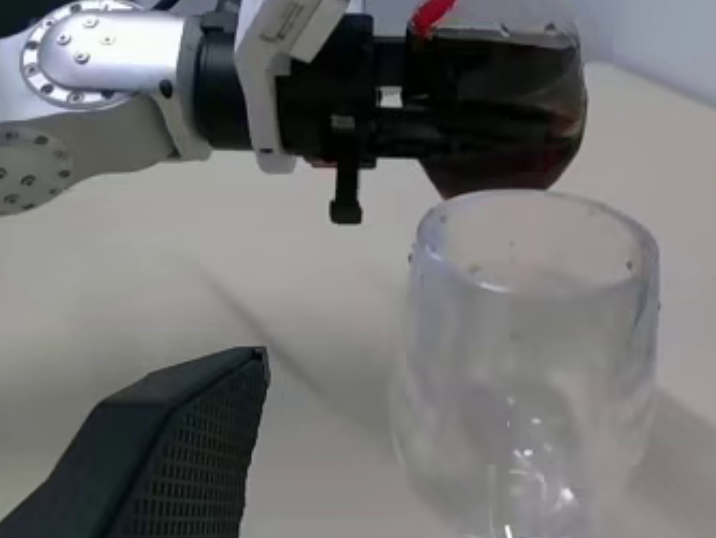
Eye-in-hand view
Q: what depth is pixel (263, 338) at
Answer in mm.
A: 488 mm
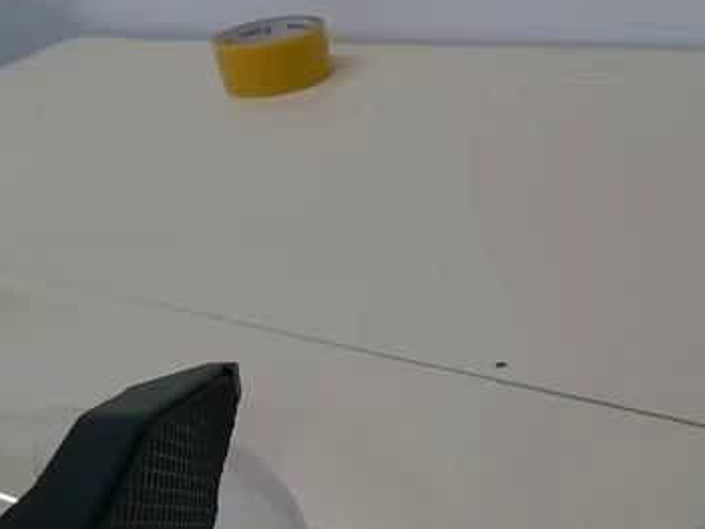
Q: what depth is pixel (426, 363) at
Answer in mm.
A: 309 mm
